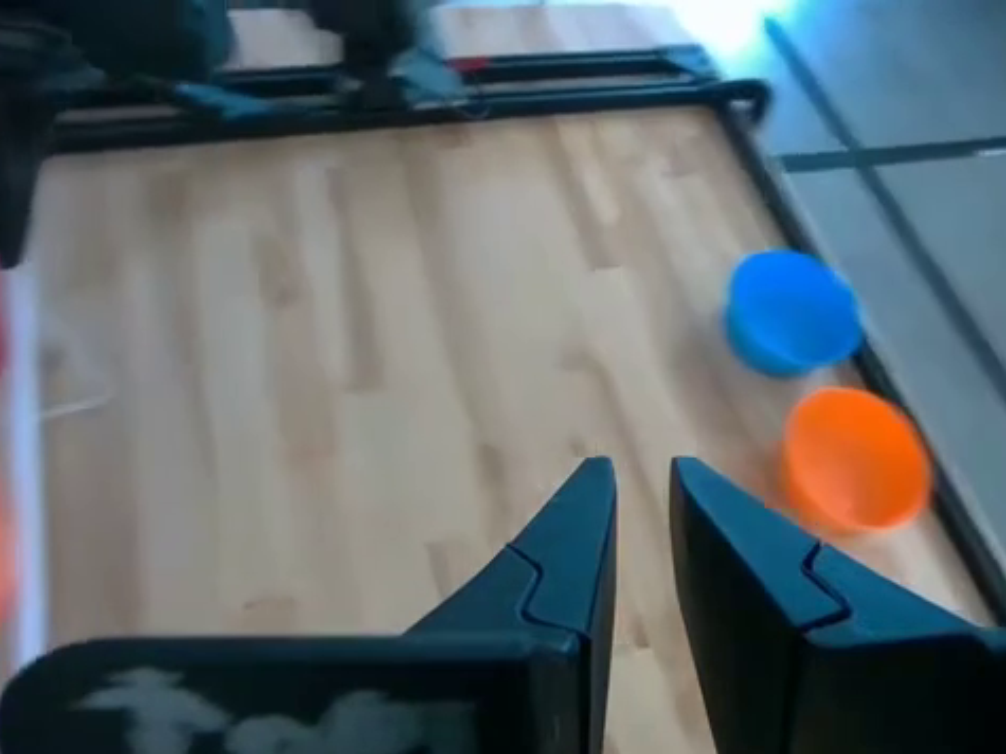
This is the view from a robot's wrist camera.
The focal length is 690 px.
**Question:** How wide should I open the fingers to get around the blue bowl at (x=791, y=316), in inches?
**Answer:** It measures about 4.8 in.

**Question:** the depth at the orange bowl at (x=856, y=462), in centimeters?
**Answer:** The camera is 58.0 cm from the orange bowl at (x=856, y=462).

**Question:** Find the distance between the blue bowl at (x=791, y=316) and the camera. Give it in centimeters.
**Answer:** 63.8 cm, roughly.

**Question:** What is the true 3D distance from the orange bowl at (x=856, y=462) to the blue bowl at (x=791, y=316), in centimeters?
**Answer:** That's roughly 14.6 cm.

